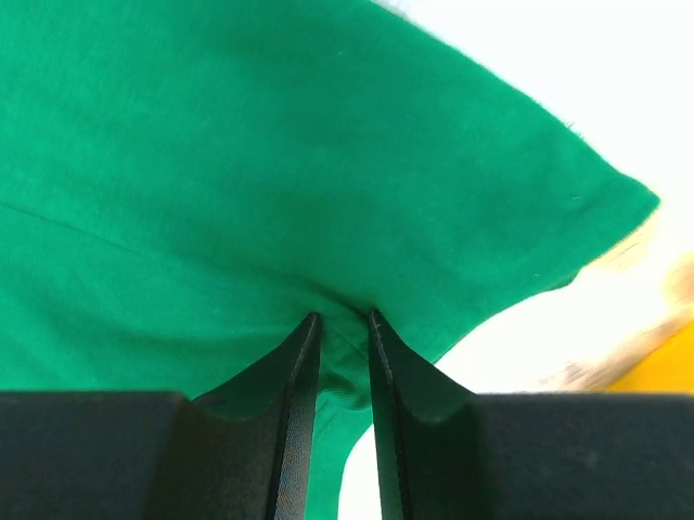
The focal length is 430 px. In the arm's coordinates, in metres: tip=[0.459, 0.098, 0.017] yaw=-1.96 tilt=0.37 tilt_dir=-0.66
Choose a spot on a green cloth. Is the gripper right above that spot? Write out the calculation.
Green cloth: pixel (225, 170)
Going straight down, the gripper lands at: (343, 318)
Error right in the picture ~ -0.033 m
Error up in the picture ~ 0.054 m
Picture right, in the arm's axes = (cos(yaw), sin(yaw)) = (cos(-1.96), sin(-1.96)) = (-0.379, -0.925)
Picture up, in the arm's axes = (-sin(yaw), cos(yaw)) = (0.925, -0.379)
Move = error right * picture right + error up * picture up = -0.033 * (-0.379, -0.925) + 0.054 * (0.925, -0.379) = (0.062, 0.010) m
Goal = tip + move = (0.459, 0.098) + (0.062, 0.010) = (0.521, 0.108) m
Distance to move = sqrt(0.062**2 + 0.010**2) = 0.063 m
Lined up (within 0.02 m)? 0.063 >= 0.02, so no
